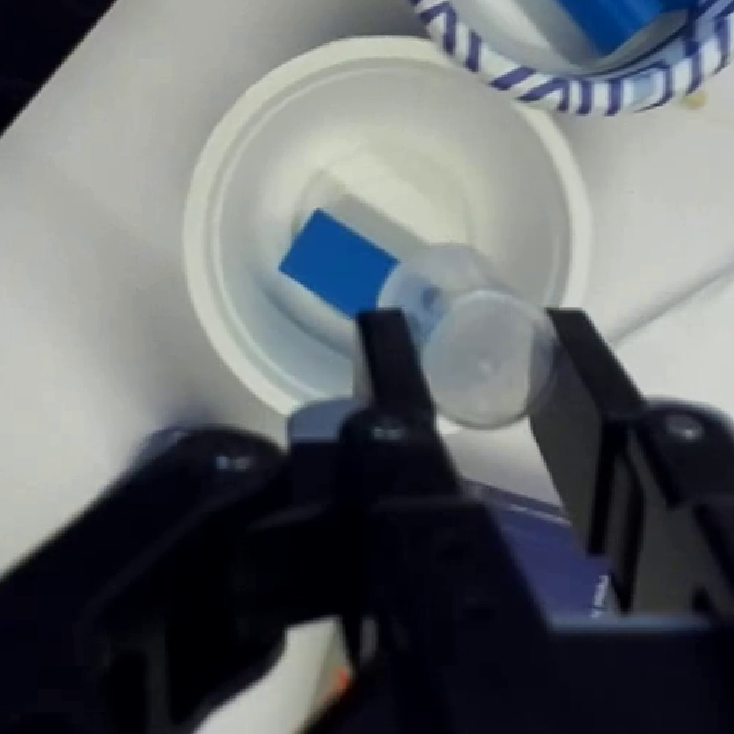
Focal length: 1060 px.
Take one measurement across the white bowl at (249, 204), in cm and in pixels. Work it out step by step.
Real span ≈ 15.4 cm
Opposite edges: (186, 284), (551, 123)
Span in pixels = √((551 − 186)² + (284 − 123)²) = 399 px
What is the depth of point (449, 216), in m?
0.464
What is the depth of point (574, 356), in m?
0.150
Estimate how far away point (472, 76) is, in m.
0.402
